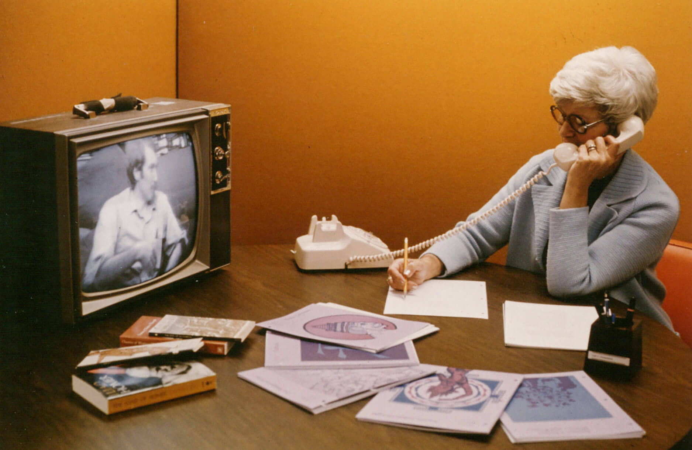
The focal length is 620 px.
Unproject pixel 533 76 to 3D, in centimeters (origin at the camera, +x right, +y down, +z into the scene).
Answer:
(72, -57, 238)

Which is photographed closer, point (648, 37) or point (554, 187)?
point (554, 187)

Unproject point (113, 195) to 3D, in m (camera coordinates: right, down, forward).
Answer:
(-0.47, -0.06, 1.27)

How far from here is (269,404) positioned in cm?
100

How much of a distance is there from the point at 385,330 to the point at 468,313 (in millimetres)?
243

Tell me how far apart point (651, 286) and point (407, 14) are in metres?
1.33

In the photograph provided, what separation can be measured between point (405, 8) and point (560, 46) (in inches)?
23.6

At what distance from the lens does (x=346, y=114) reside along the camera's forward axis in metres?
2.48

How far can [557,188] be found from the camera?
1748 millimetres

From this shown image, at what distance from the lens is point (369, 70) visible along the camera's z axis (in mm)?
2436

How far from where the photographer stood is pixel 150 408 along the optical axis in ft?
3.19

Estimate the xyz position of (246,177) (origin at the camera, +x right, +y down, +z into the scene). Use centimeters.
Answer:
(-41, -20, 256)

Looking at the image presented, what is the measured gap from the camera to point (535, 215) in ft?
5.84

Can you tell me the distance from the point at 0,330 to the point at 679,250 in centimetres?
173

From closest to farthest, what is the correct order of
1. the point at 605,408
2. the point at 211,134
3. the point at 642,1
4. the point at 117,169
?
the point at 605,408 → the point at 117,169 → the point at 211,134 → the point at 642,1

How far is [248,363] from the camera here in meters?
1.14

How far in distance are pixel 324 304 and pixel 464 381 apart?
17.3 inches

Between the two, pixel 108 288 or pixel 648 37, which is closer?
pixel 108 288

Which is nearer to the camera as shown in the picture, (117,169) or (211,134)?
(117,169)

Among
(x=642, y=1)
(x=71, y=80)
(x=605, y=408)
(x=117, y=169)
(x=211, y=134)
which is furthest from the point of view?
(x=642, y=1)

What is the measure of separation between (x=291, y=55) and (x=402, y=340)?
1.51m

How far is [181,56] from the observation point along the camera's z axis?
243 centimetres

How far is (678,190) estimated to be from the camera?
240 centimetres
